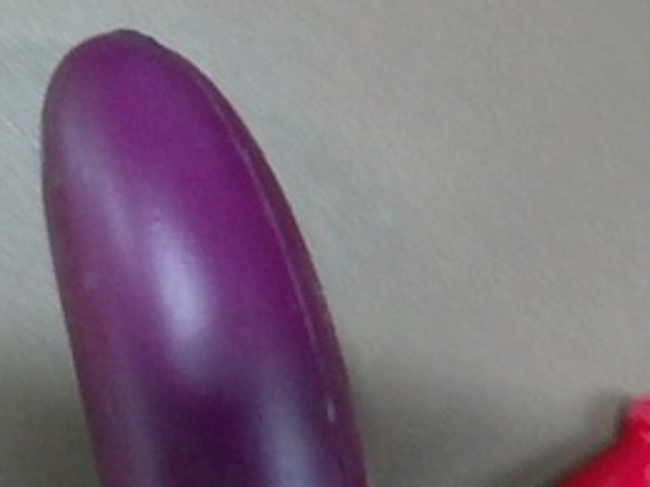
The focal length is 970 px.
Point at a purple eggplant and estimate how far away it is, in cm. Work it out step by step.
Pixel: (216, 400)
Edges: (97, 465), (355, 428)
Span in the image = √((355 - 97)² + (465 - 428)²) = 261 px
Physical span ≈ 3.7 cm
Distance from the camera = focal length · physical span / span in the image = 970 · 3.7 / 261 = 13.8 cm
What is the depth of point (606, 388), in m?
0.183
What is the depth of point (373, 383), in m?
0.176
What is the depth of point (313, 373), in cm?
13.7
